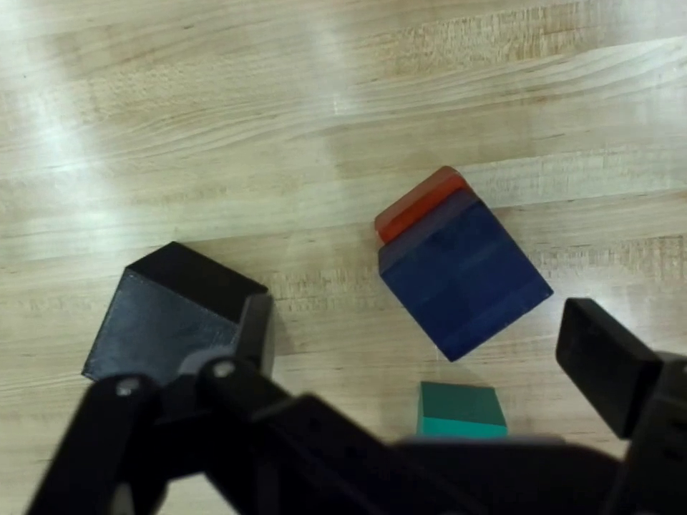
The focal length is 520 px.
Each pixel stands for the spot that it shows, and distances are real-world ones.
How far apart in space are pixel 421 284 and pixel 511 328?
0.130m

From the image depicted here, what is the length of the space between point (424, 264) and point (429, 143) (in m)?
0.112

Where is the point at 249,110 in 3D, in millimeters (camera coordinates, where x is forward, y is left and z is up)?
(303, 55, 85)

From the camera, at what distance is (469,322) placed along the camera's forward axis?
8.45 inches

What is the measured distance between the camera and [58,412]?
35.6 centimetres

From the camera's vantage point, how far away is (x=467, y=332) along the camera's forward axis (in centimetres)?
21.6

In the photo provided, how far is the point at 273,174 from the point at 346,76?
69 millimetres

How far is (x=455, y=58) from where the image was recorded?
289 mm

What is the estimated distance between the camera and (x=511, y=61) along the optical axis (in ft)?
0.942

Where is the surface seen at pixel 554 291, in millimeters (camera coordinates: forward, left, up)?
(313, -124, -20)

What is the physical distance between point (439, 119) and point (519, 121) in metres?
0.043

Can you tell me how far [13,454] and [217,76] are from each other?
0.992 feet

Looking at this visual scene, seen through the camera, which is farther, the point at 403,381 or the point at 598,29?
the point at 403,381

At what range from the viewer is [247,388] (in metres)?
0.106

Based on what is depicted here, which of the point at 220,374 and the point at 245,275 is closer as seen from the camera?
the point at 220,374

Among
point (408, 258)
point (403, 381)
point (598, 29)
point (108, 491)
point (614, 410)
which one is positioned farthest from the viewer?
point (403, 381)

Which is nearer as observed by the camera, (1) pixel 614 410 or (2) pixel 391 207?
(1) pixel 614 410

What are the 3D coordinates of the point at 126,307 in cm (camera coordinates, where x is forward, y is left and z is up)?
(25.8, 10.9, -2.5)

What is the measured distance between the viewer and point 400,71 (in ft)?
0.959

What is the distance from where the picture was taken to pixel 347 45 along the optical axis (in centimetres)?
29.1

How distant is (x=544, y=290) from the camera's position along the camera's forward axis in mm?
209

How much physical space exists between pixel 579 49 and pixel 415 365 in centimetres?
20.0

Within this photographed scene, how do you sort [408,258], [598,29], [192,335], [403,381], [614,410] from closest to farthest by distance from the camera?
[614,410], [408,258], [192,335], [598,29], [403,381]
